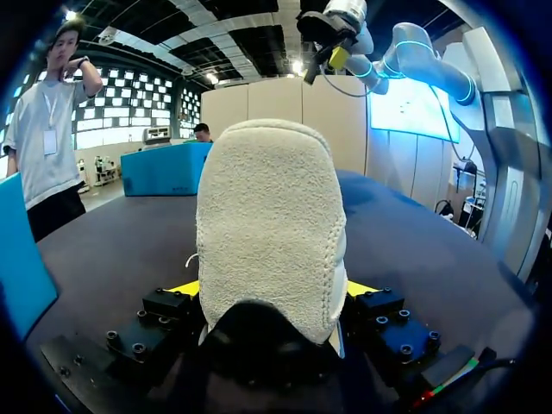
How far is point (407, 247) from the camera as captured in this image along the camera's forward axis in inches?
8.08

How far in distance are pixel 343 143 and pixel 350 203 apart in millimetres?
1903

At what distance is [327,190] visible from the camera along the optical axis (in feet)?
0.265

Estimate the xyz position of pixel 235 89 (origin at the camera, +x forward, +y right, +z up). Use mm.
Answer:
(2172, -559, 1766)

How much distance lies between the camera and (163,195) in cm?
45.9

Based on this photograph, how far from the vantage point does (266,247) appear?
7.8 centimetres

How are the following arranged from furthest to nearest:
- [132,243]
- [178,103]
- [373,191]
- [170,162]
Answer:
[178,103] → [373,191] → [170,162] → [132,243]

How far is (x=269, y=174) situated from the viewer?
0.258 ft

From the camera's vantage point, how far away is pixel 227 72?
4.881 m

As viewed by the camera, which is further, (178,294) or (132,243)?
(132,243)

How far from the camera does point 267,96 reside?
82.40 inches

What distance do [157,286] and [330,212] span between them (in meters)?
0.167

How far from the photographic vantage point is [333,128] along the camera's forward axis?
1.977 m

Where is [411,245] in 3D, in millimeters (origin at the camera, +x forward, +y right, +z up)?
(208, 201, -50)

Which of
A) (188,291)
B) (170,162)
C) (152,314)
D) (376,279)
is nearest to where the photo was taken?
(152,314)

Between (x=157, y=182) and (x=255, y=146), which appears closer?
(x=255, y=146)

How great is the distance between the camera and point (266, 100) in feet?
6.943

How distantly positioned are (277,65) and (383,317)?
6.335m

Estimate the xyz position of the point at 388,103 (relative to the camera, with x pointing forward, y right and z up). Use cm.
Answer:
(143.5, 123.9, 117.6)

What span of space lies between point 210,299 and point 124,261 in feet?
0.581

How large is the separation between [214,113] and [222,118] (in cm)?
17.9

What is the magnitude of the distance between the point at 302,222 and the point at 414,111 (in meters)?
2.101

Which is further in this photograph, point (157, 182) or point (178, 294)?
point (157, 182)
